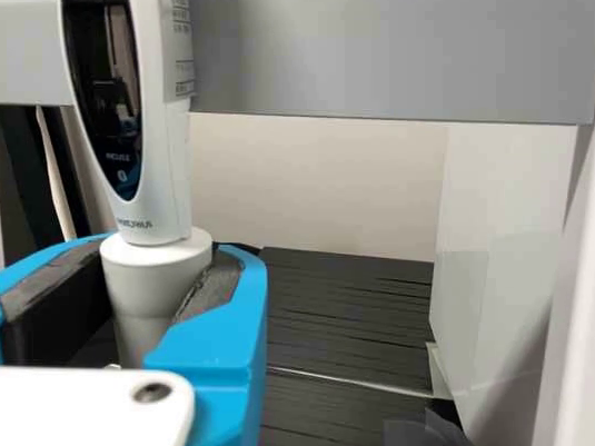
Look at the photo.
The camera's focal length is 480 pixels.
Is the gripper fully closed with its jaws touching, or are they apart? Apart, around a white object.
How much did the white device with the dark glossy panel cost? Can't tell from the photo.
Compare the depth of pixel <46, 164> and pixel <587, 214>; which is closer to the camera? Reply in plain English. Pixel <587, 214>.
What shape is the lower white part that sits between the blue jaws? It is roughly cylindrical, tapering a little toward the bottom.
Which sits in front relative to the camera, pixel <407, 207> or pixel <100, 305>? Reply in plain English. That's pixel <100, 305>.
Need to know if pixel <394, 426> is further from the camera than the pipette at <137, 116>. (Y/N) Y.
